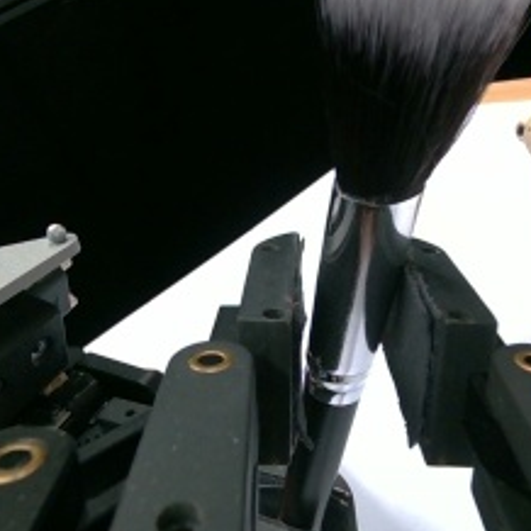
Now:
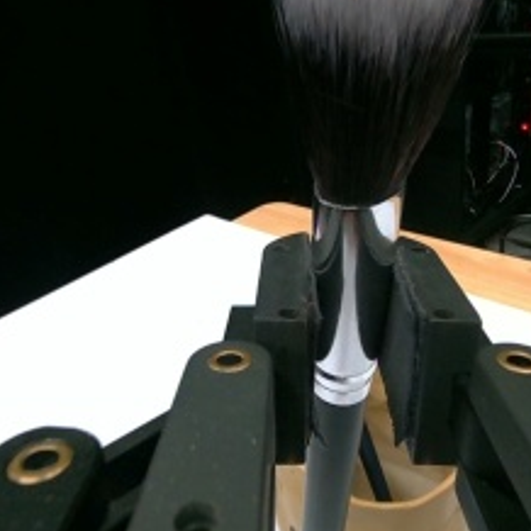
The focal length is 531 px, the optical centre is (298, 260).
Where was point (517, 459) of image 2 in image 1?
on the gripper
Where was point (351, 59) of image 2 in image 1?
on the gripper
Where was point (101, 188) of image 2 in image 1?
[304, 132]
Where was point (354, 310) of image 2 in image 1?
moved
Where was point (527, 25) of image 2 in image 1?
out of view
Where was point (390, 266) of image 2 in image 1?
on the gripper
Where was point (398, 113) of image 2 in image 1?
on the gripper
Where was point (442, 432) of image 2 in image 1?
on the gripper
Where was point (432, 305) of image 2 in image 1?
on the gripper
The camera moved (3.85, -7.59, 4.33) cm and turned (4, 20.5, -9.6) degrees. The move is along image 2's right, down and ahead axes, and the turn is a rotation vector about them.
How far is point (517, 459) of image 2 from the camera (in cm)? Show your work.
Same point in image 1: it moves with the camera, so can't triangulate
Depth by eye: about 5.8 cm
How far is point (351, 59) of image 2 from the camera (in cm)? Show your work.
Same point in image 1: it moves with the camera, so can't triangulate
Depth by eye: about 6.9 cm
